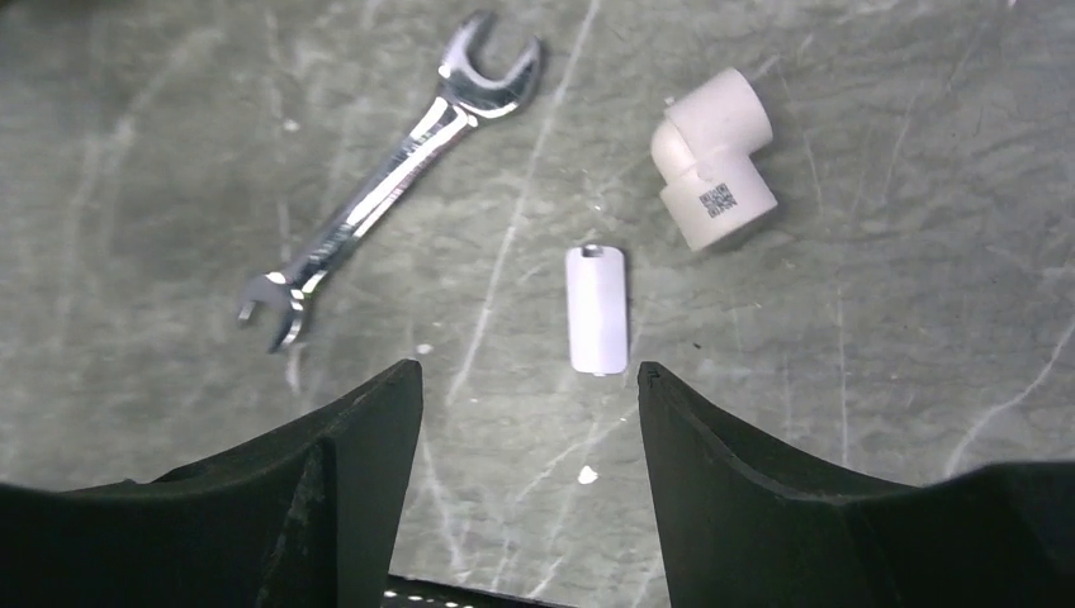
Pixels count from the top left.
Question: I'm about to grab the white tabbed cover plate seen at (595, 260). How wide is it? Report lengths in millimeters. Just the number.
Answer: 27

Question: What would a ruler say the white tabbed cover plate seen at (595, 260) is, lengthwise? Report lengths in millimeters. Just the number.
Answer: 62

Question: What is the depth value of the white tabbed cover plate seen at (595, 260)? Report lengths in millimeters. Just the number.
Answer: 253

